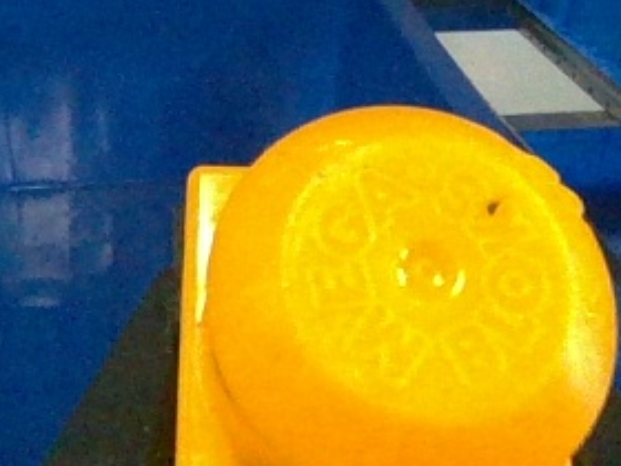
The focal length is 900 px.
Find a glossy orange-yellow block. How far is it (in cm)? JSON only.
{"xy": [402, 307], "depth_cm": 6.3}
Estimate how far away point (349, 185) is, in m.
0.068
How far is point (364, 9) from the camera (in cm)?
54.7
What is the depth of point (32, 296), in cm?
54.8
